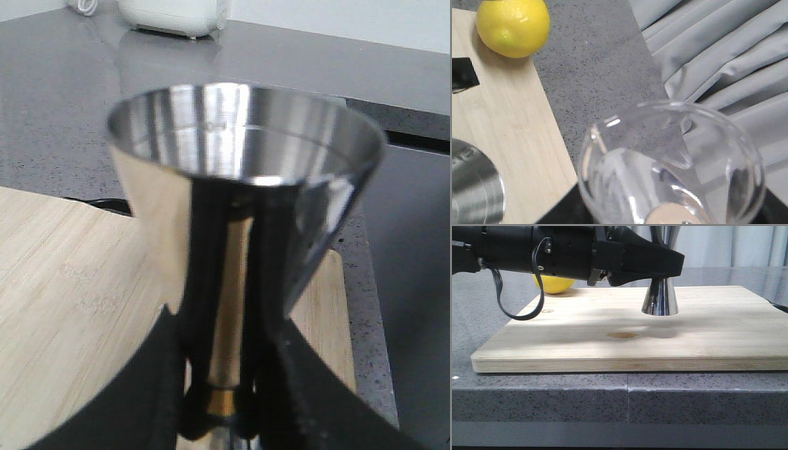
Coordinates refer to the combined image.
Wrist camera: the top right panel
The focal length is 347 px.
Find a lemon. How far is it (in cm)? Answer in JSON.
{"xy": [513, 20], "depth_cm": 31.5}
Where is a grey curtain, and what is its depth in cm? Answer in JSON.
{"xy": [761, 23], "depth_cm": 59.5}
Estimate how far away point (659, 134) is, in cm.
11.6
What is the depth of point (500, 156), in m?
0.318
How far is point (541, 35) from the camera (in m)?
0.342
